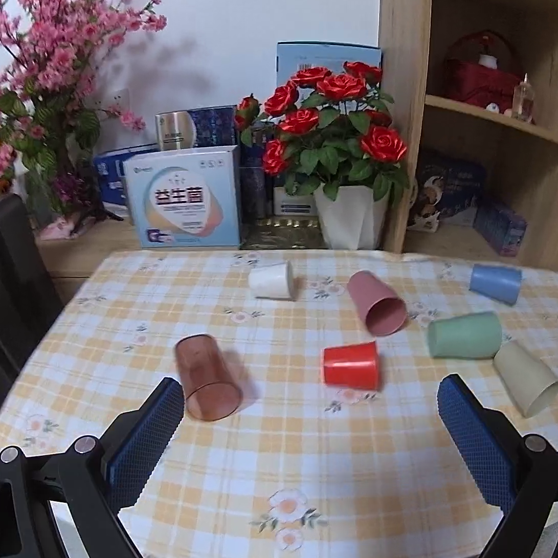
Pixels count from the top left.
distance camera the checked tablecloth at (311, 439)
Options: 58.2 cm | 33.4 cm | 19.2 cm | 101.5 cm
33.4 cm
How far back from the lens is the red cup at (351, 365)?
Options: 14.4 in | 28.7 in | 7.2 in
14.4 in
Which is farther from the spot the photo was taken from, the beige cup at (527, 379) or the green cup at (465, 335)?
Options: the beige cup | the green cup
the green cup
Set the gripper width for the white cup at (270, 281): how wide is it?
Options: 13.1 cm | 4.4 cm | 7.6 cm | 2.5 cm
7.6 cm
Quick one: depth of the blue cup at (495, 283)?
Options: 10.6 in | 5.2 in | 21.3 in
21.3 in
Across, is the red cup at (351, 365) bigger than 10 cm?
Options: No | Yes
No
